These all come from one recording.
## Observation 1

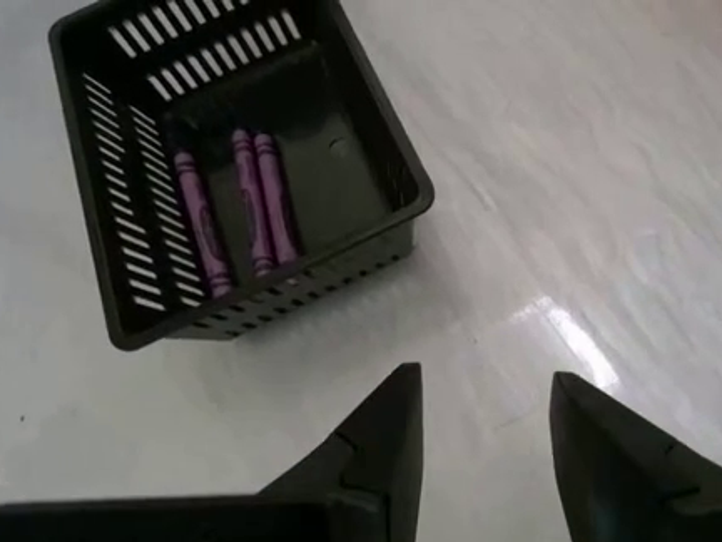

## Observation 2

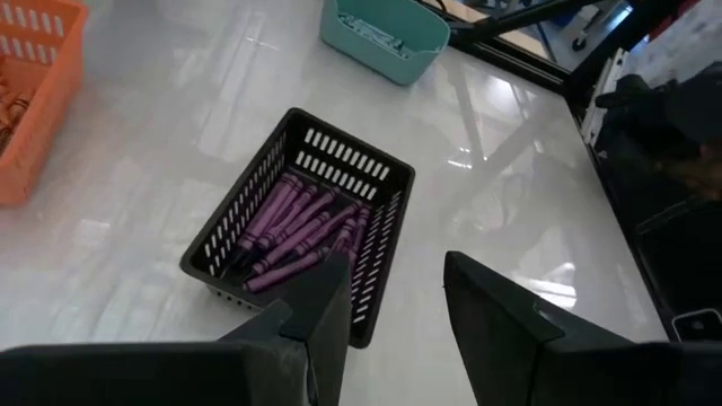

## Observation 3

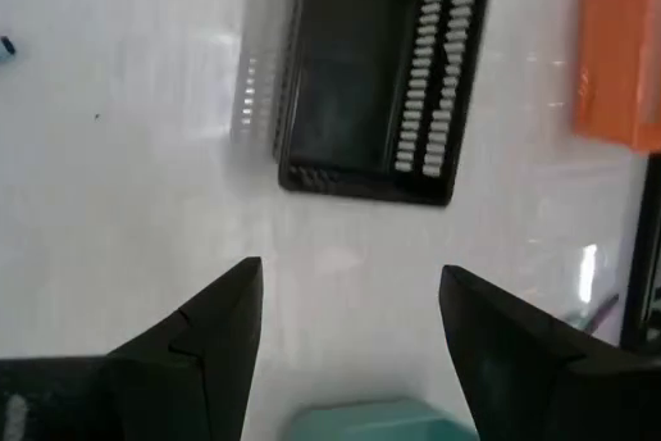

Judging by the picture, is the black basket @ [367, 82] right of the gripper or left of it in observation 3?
right

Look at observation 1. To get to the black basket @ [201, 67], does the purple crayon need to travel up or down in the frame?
up

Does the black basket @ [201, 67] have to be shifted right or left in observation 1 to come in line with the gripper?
right

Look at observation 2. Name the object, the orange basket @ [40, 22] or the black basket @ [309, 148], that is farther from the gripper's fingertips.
orange basket

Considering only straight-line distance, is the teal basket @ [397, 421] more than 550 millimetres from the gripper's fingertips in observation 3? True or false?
False.

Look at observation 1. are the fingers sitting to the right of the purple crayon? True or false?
True.

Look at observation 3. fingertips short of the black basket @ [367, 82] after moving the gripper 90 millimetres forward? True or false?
True.

